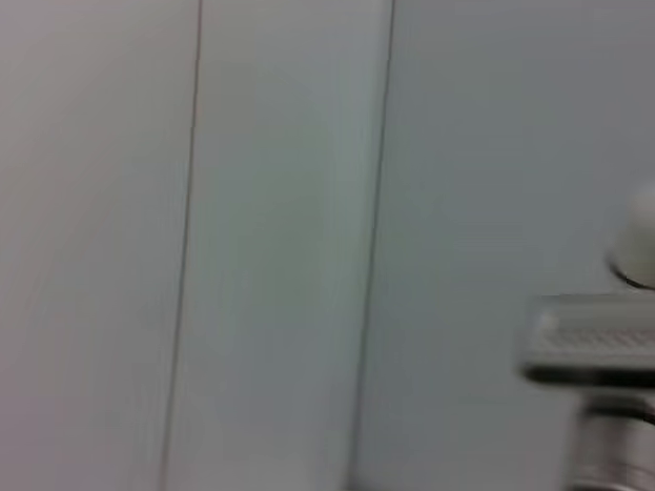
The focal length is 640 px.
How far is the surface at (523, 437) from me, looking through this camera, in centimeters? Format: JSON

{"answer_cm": 78.0}

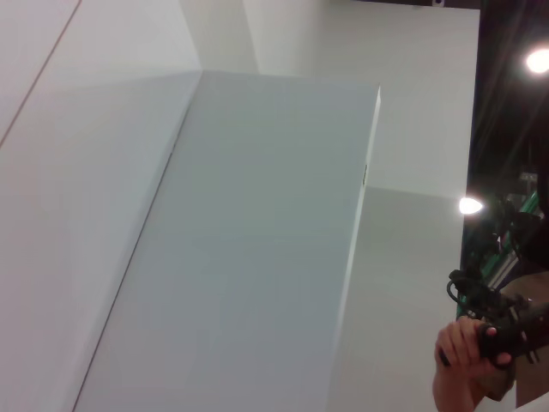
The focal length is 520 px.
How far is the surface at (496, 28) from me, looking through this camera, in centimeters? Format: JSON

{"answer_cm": 343.5}

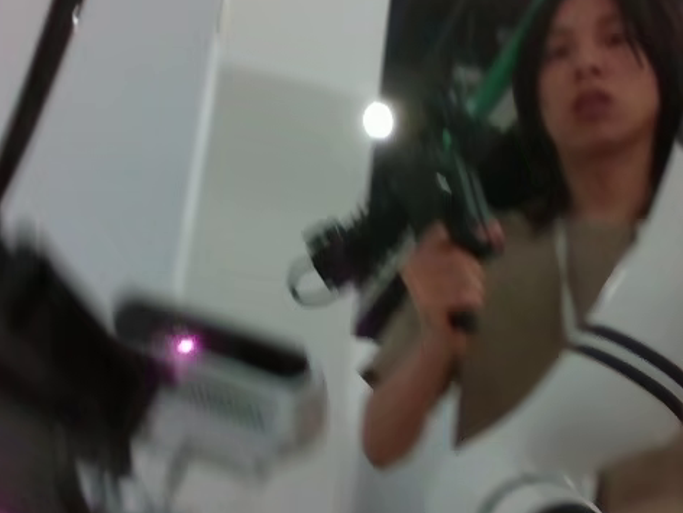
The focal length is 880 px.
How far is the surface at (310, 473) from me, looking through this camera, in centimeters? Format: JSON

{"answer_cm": 154.6}

